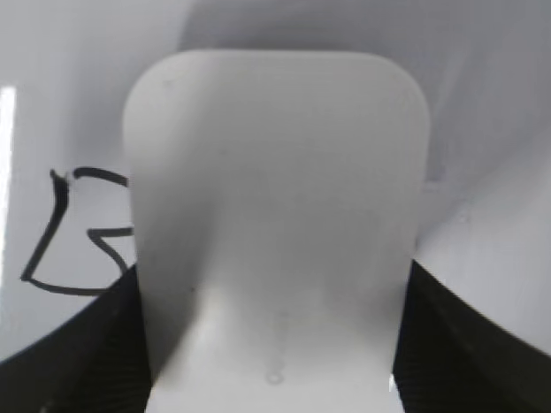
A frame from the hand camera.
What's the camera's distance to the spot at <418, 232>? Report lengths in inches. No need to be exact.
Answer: 6
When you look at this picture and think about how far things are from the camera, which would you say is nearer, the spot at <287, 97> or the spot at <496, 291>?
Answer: spot at <287, 97>
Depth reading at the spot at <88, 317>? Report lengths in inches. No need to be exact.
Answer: 3
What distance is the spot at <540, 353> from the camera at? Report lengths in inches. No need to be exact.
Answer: 3
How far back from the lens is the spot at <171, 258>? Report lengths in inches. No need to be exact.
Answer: 4
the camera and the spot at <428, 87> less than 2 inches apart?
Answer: No.
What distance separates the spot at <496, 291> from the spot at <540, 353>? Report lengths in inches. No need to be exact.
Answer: 3
